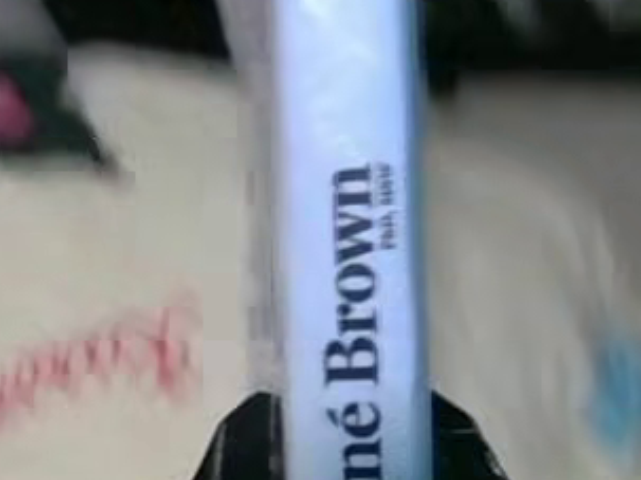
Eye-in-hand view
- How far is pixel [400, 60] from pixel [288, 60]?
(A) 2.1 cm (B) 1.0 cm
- B
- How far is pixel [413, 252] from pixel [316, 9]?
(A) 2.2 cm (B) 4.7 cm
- A
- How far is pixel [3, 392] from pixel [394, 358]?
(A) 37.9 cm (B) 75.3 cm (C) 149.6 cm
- A
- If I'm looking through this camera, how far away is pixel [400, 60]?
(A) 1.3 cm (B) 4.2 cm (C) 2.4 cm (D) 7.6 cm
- D
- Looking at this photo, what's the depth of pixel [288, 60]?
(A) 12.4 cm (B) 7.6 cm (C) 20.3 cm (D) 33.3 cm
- B
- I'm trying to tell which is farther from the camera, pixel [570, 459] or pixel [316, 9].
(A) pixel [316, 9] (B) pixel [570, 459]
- B
